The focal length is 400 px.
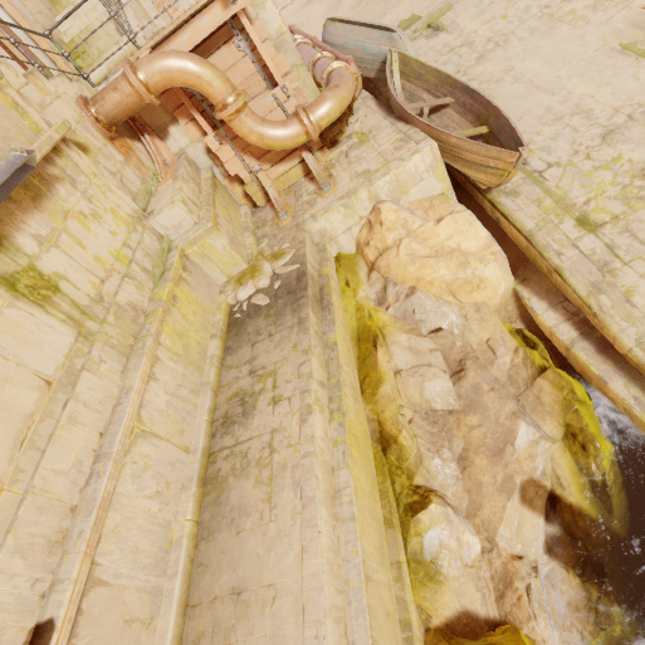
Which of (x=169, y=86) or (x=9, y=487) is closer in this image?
(x=9, y=487)

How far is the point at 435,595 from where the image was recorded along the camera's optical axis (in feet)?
15.4

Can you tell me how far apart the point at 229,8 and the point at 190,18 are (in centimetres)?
83

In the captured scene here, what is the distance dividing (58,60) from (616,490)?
15994 millimetres

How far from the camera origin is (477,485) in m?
5.21

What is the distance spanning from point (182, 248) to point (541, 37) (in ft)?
30.8

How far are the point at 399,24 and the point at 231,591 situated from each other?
49.4 ft

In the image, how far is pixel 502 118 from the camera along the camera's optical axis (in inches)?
305

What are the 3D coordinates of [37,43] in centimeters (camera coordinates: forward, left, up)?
(1167, 757, 743)

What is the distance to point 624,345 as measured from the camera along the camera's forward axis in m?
5.35

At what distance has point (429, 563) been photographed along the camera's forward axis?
476 centimetres

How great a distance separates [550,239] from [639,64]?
14.2 ft

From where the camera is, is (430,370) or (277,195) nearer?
(430,370)

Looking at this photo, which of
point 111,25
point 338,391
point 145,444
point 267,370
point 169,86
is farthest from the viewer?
point 111,25

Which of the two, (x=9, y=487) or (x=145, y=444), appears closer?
(x=9, y=487)

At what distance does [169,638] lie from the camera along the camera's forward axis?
381 centimetres

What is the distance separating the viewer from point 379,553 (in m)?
4.42

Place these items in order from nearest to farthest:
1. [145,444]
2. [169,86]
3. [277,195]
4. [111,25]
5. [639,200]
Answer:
1. [145,444]
2. [639,200]
3. [169,86]
4. [277,195]
5. [111,25]

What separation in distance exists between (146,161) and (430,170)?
548 cm

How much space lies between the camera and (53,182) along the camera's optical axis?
556 cm

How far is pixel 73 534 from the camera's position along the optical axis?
12.2 ft

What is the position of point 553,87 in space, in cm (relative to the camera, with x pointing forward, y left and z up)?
(825, -486, 490)

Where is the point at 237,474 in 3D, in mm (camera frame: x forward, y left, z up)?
(4835, 1005, -1827)
